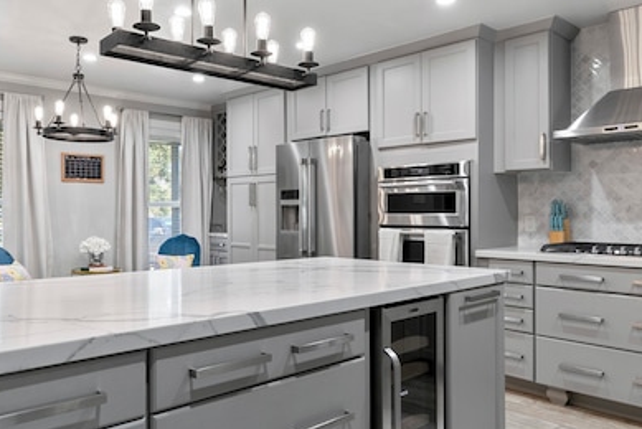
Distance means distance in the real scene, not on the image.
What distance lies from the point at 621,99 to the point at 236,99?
3623mm

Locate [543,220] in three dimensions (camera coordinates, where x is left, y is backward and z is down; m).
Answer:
(-1.65, -4.32, 0.05)

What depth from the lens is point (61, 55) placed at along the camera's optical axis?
176 inches

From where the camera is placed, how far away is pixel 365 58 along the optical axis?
470 centimetres

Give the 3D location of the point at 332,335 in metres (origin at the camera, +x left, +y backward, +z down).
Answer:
(-0.03, -1.67, 0.36)

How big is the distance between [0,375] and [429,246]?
352cm

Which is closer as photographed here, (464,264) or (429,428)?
(429,428)

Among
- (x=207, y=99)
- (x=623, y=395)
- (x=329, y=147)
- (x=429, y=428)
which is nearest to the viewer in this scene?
(x=429, y=428)

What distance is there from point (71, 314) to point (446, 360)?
1325 mm

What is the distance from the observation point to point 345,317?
1723 mm

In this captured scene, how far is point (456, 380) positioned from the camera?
211 cm

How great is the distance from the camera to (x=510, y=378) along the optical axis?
398 centimetres

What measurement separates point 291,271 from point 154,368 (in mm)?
1254

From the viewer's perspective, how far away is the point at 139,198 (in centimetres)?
577

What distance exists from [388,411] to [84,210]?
4.60 metres

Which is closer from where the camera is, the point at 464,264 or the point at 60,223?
the point at 464,264

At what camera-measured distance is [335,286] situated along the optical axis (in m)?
1.94

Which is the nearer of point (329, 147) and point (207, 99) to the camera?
point (329, 147)

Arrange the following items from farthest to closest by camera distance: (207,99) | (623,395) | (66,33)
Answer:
1. (207,99)
2. (66,33)
3. (623,395)

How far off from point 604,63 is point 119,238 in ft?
15.0

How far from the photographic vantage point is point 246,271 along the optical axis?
2404mm

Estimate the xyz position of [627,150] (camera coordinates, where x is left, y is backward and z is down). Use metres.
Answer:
(-2.06, -3.97, -0.43)

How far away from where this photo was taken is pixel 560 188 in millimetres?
4253
